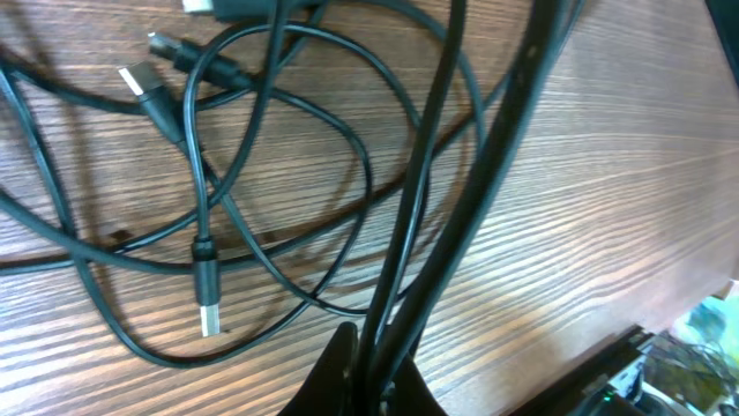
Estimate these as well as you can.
From this vantage point, how far off is the spot at (312, 306) (cm)? Roughly is fine. Answer in JSON.
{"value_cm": 17}
What's the z-distance of the spot at (133, 358) from the camera (cm)? Roughly is fine. Answer in JSON.
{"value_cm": 13}
In terms of depth, which comes first from the camera: the spot at (507, 242) or the spot at (270, 38)? Answer in JSON.
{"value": "spot at (270, 38)"}
